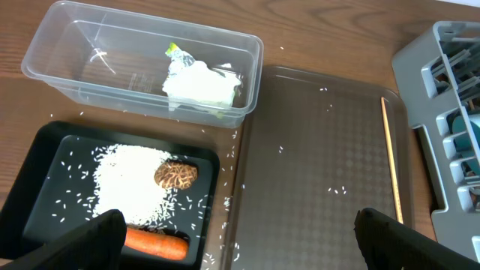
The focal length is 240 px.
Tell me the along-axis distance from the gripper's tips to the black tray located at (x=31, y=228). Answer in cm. about 17.7 cm
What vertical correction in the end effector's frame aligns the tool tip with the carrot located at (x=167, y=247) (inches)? down by 8.3 in
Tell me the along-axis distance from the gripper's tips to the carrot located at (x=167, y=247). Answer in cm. about 15.9 cm
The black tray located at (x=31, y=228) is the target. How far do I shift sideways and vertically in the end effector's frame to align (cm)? left by 29.8 cm, down by 19.6 cm
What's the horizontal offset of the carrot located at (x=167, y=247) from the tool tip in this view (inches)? left by 4.0 in
